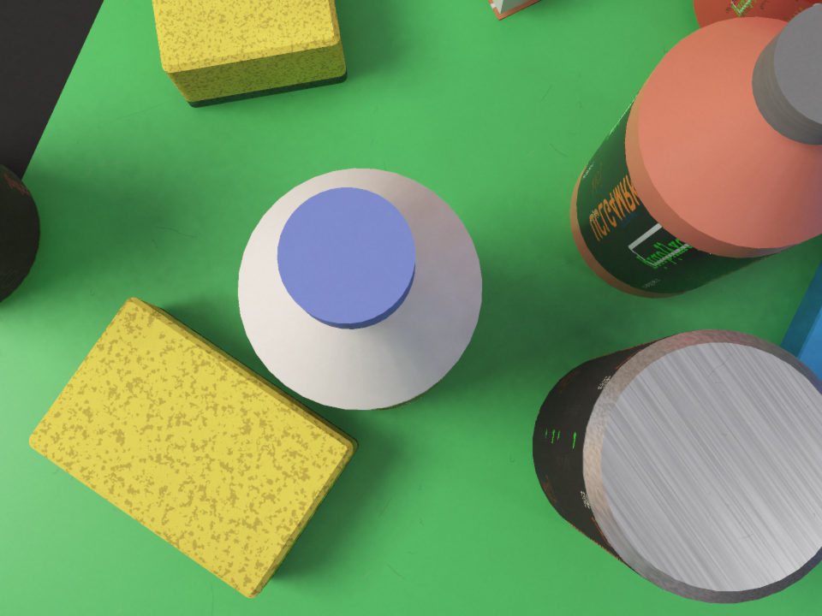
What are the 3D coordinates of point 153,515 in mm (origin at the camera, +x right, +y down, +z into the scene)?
(-91, 73, 305)

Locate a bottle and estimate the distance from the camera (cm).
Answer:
(359, 287), 18.6 cm

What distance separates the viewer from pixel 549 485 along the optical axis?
30.8 centimetres

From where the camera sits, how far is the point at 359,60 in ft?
1.183

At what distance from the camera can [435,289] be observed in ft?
0.706

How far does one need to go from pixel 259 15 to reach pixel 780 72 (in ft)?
0.637

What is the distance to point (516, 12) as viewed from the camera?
36.3 centimetres

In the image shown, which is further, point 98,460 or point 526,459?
point 526,459

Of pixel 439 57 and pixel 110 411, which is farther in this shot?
pixel 439 57

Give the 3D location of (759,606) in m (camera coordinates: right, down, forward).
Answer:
(0.134, 0.115, 0.334)

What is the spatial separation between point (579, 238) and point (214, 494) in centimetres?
16.9

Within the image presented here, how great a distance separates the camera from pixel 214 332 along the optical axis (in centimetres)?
34.7

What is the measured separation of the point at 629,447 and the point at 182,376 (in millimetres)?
162

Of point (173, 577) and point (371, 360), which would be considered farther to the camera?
point (173, 577)

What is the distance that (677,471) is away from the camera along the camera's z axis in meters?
0.232

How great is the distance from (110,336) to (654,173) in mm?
196

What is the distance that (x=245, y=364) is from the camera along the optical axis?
1.134 feet

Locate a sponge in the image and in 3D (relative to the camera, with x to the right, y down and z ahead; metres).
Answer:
(194,445), at (-0.077, 0.049, 0.308)

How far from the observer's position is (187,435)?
30.9 cm
